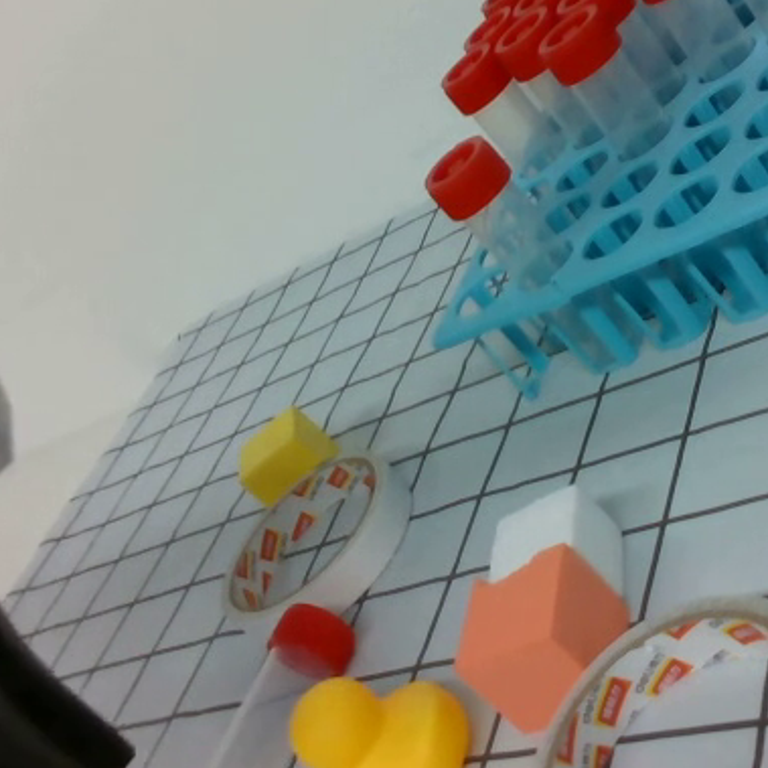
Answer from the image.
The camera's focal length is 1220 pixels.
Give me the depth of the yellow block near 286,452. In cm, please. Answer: Approximately 56.0cm.
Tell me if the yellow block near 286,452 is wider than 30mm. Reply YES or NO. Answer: YES.
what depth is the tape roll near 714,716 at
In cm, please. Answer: The tape roll near 714,716 sits about 32.3cm away.
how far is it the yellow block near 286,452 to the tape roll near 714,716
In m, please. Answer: Straight line: 0.286m.
